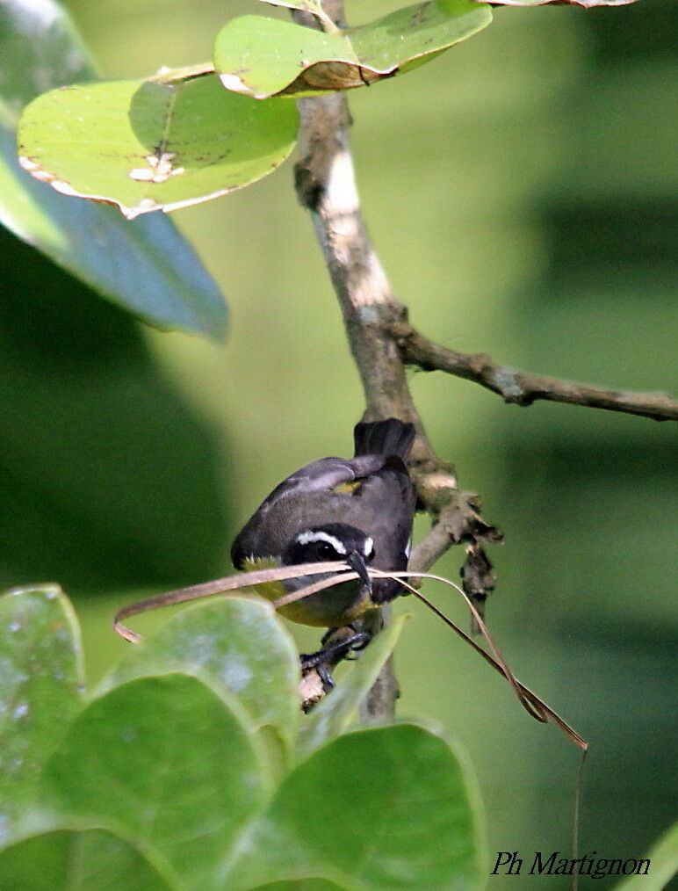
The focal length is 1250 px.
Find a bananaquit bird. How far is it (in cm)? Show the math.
Position in the image: (337, 532)
Opposite edges: (302, 667), (389, 418)
Size in pixels = sqrt((389 - 302)^2 + (667 - 418)^2) = 264 px
Real size: about 7.3 cm
Distance from the camera = focal length * real size / size in pixels = 1250 * 7.3 / 264 = 34.6 cm
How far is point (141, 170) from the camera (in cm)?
24.0
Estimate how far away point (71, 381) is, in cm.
42.2
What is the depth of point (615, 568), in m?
0.373
